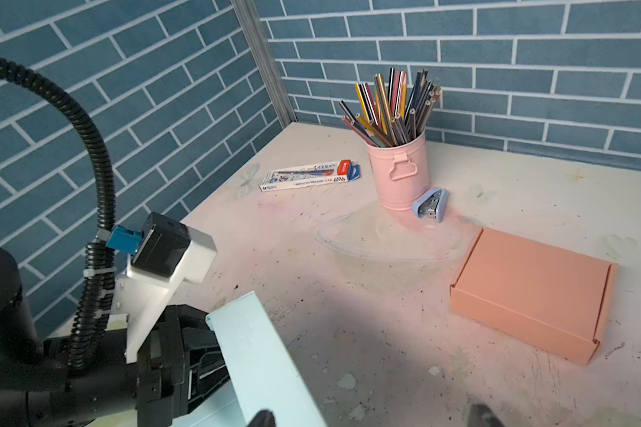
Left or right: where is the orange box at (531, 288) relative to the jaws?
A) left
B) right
B) right
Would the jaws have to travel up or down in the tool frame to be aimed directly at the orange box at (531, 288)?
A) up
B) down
B) down
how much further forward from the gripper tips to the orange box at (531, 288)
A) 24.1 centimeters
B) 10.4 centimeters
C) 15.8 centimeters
A) 24.1 centimeters
